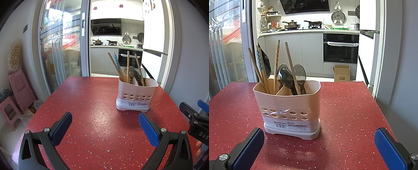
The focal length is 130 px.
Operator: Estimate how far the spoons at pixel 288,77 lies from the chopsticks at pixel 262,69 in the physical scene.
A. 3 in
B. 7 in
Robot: A.
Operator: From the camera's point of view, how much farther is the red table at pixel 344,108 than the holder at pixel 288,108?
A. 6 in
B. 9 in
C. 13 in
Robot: A.
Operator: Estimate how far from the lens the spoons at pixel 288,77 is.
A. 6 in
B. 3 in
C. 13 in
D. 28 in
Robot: C.
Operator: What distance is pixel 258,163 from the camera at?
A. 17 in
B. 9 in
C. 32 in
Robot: B.
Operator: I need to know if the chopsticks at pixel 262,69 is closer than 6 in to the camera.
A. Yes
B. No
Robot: B.
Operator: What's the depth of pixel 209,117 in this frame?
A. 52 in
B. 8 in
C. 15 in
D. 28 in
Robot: C.
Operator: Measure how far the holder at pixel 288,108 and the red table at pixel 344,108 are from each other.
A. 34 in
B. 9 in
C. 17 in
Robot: B.
